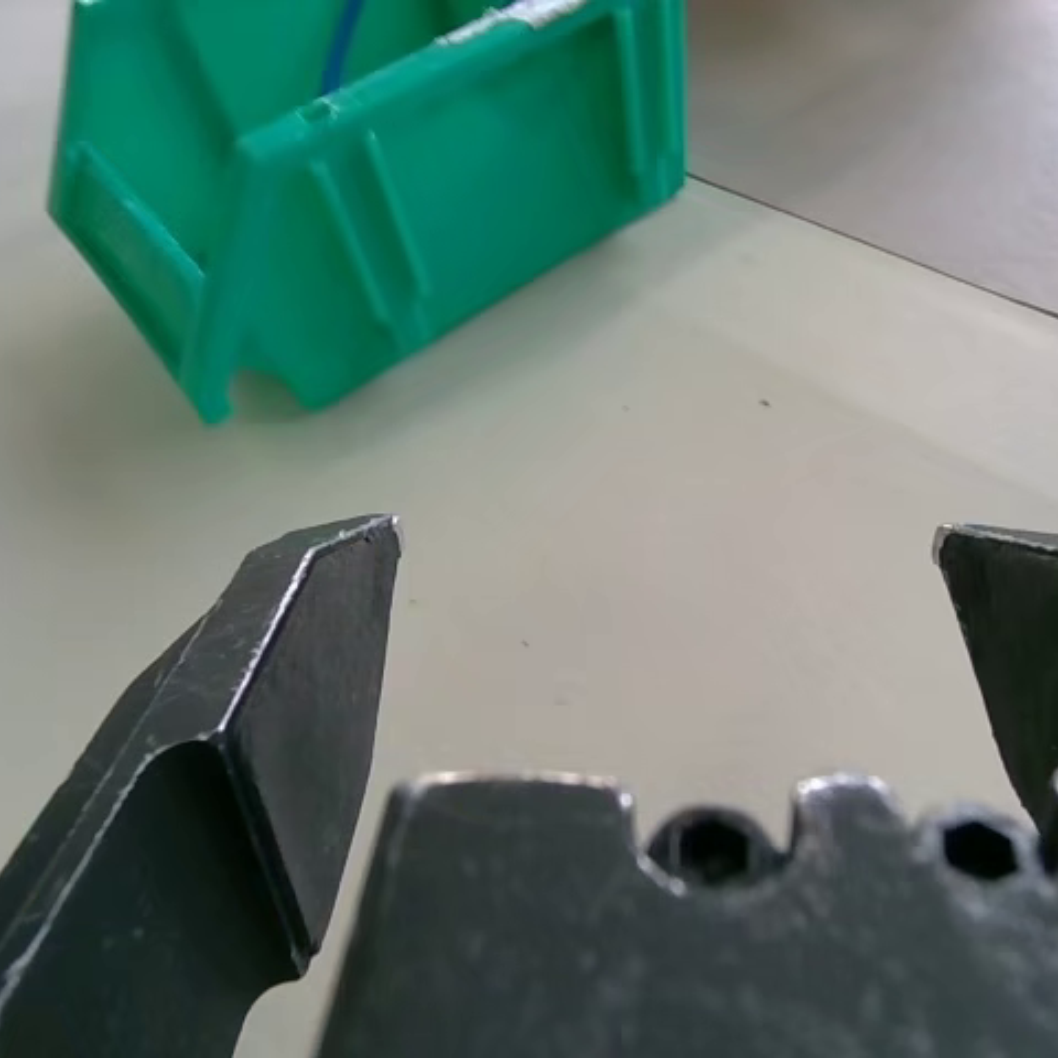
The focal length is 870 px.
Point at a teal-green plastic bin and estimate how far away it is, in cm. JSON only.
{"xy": [296, 232], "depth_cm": 22.0}
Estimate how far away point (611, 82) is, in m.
0.24
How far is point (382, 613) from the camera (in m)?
0.10
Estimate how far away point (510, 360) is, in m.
0.26
